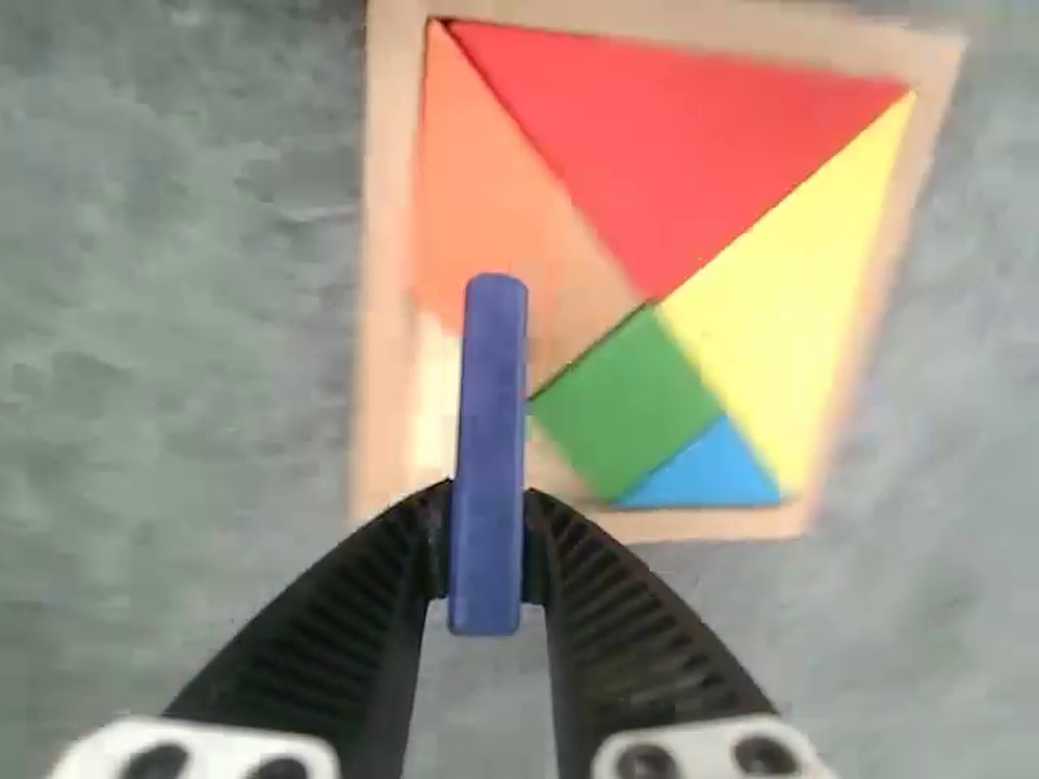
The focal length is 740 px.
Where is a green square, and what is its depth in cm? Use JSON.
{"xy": [629, 404], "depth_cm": 17.0}
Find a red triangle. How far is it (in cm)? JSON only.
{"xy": [672, 146], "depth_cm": 15.3}
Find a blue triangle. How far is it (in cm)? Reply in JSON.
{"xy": [716, 471], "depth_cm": 18.5}
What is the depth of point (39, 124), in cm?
12.5
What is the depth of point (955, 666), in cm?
25.8
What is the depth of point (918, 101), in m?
0.17
